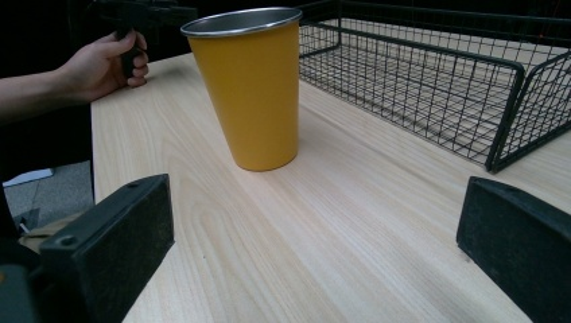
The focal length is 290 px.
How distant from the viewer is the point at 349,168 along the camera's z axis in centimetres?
23.4

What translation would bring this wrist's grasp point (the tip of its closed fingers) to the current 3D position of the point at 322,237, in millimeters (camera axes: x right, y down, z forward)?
(14, 40, 68)

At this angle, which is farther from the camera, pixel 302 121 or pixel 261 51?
pixel 302 121

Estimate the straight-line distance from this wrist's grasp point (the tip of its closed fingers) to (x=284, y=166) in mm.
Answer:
135

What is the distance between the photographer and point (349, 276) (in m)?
0.16

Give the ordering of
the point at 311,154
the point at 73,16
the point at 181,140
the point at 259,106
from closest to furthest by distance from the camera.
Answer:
the point at 259,106
the point at 311,154
the point at 181,140
the point at 73,16

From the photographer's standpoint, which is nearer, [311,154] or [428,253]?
[428,253]

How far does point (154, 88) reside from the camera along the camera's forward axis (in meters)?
0.45

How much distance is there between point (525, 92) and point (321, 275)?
16.3 centimetres

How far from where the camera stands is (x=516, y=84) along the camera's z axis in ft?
0.56

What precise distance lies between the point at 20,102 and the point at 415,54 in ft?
1.85

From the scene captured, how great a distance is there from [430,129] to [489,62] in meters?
0.09

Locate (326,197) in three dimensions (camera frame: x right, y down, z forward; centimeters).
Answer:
(3.0, 2.6, 21.1)

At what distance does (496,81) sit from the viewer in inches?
13.26

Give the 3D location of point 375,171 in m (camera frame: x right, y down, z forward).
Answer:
(0.070, 0.008, 0.228)

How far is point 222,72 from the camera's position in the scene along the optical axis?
189 mm

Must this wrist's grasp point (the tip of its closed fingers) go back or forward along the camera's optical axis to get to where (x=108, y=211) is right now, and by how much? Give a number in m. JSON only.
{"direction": "back", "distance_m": 0.046}

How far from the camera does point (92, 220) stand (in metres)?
0.06

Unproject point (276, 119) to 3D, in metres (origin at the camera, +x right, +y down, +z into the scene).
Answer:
(-0.006, -0.031, 0.215)

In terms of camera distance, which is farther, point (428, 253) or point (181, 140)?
point (181, 140)

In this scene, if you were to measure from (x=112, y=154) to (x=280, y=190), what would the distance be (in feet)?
0.62

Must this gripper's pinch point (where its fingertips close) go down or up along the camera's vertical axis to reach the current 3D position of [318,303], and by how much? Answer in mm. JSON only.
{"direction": "down", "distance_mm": 65}

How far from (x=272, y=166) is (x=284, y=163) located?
11 mm

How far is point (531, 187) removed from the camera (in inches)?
7.72

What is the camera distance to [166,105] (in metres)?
0.39

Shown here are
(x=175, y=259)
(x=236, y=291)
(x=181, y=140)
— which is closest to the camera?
(x=236, y=291)

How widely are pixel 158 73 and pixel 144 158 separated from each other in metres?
0.29
